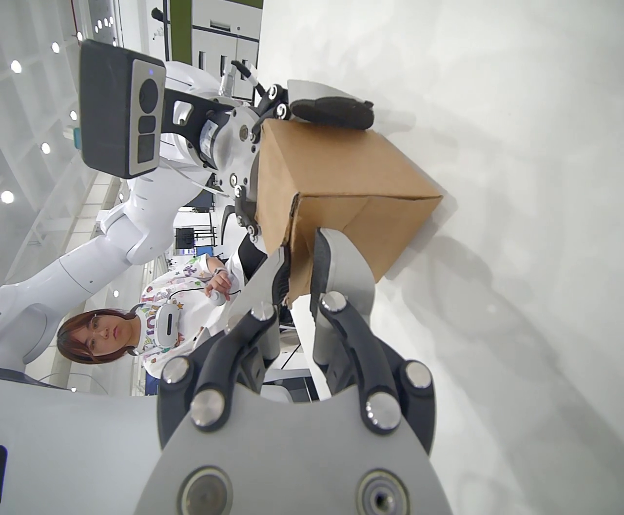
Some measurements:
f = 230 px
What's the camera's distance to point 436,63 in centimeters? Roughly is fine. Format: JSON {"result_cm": 12}
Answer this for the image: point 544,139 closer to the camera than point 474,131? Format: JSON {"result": true}
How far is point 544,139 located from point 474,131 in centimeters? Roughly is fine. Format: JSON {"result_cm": 3}
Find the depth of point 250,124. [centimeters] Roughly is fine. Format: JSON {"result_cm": 17}
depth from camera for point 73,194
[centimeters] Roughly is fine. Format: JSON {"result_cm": 485}
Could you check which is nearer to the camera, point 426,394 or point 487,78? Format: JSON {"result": "point 426,394"}
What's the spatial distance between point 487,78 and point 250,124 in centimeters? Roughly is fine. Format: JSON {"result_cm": 14}
